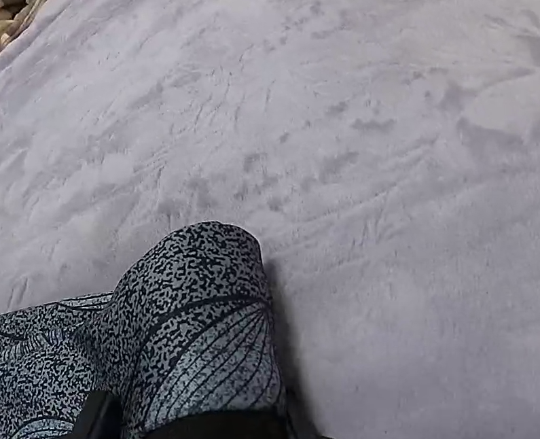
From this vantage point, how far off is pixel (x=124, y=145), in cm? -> Pixel (x=124, y=145) sits about 20.2 cm away.
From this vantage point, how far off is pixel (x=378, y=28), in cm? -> Pixel (x=378, y=28) sits about 17.3 cm away.
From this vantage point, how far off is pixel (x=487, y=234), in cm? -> Pixel (x=487, y=234) sits about 10.2 cm away.
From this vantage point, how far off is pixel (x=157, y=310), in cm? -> Pixel (x=157, y=310) sits about 9.7 cm away.
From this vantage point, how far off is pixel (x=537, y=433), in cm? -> Pixel (x=537, y=433) sits about 7.0 cm away.
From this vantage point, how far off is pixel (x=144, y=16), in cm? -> Pixel (x=144, y=16) sits about 31.4 cm away.
